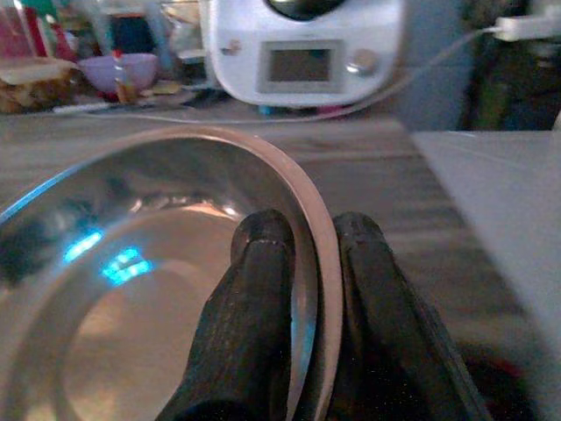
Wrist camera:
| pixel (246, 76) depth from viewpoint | 49.7 centimetres |
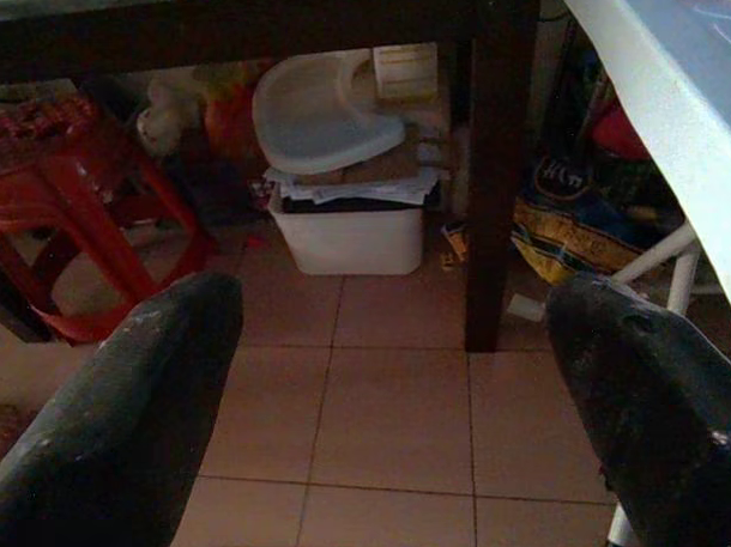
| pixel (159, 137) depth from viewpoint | 113.1 centimetres |
